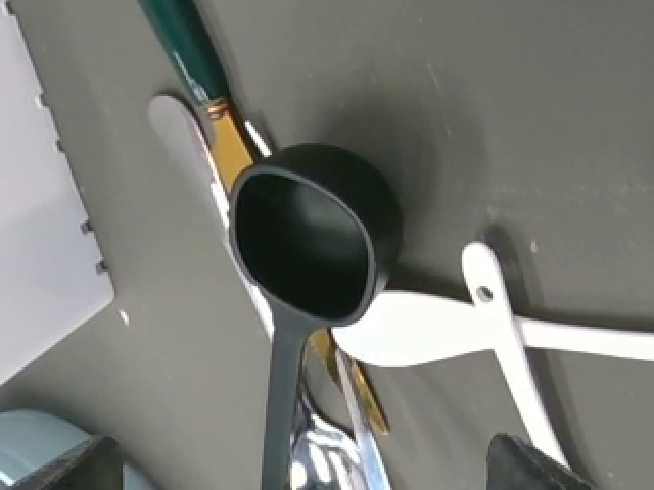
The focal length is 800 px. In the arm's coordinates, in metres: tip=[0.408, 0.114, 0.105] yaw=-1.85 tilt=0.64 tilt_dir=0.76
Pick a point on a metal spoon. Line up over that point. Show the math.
Metal spoon: pixel (330, 488)
Spot straight below the gripper: (471, 281)
Offset right in the image ≈ -0.041 m
Offset up in the image ≈ -0.091 m
Image right, in the arm's axes = (cos(yaw), sin(yaw)) = (cos(-1.85), sin(-1.85)) = (-0.276, -0.961)
Image up, in the arm's axes = (-sin(yaw), cos(yaw)) = (0.961, -0.276)
Move = offset right × image right + offset up × image up = -0.041 × (-0.276, -0.961) + (-0.091) × (0.961, -0.276) = (-0.076, 0.065) m
New position = tip + move = (0.408, 0.114) + (-0.076, 0.065) = (0.332, 0.179) m
Length of the move = √((-0.076)² + 0.065²) = 0.100 m
Lined up before the move (within 0.02 m)? 0.100 ≥ 0.02, so no
